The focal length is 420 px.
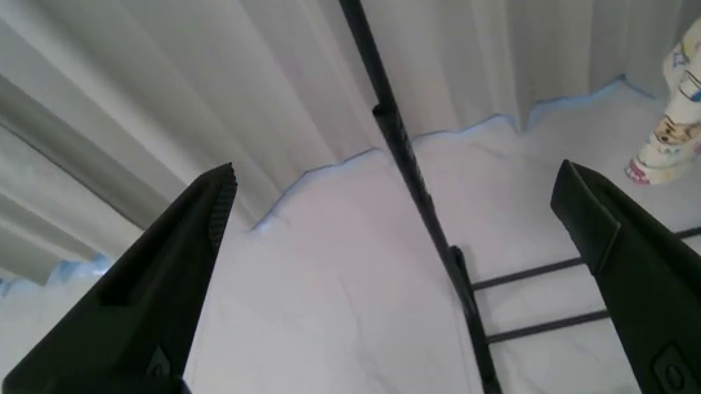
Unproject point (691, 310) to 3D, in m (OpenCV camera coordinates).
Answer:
(0.107, 0.036, 0.129)

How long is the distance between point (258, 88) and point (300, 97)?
0.13m

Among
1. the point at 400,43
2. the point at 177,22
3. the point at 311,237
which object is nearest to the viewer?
the point at 177,22

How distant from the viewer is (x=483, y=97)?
136.9 cm

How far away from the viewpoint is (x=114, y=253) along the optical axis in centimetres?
134.5

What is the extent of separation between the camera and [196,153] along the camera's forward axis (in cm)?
121.2

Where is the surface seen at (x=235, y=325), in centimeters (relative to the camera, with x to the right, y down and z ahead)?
(-34.7, 38.8, 128.1)

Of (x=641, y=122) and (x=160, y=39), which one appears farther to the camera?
(x=641, y=122)

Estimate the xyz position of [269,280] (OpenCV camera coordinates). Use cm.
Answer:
(-25.2, 26.3, 133.5)

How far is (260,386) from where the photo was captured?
114.8cm

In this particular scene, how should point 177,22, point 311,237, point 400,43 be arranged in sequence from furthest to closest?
1. point 311,237
2. point 400,43
3. point 177,22

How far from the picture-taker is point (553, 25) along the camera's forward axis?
1.18 meters

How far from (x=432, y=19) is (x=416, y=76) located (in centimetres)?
19.1

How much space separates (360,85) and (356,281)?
0.58m

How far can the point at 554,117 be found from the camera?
4.366 feet

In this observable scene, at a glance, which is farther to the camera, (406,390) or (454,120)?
(454,120)

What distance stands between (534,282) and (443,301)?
9.29 inches

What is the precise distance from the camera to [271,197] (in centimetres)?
150.2

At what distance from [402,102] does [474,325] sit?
70.7cm

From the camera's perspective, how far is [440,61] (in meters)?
1.24

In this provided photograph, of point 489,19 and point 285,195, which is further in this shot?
point 285,195

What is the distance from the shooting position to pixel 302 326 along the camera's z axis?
3.973 ft

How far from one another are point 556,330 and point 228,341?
89.8 cm
